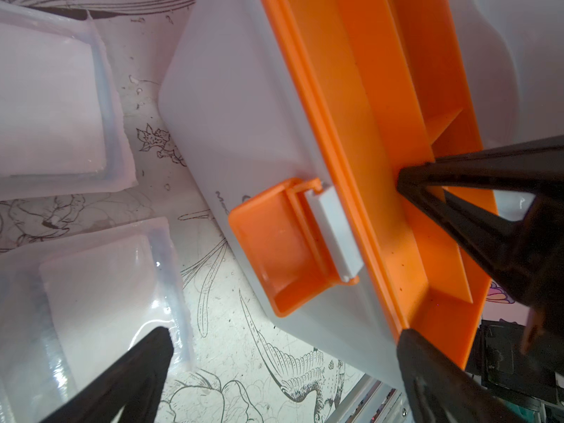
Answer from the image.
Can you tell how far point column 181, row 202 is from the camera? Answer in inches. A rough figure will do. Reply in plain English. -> Maybe 7 in.
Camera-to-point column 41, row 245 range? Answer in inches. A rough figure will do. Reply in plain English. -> About 5 in from the camera.
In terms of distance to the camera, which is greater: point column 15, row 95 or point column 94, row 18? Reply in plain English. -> Point column 94, row 18 is deeper.
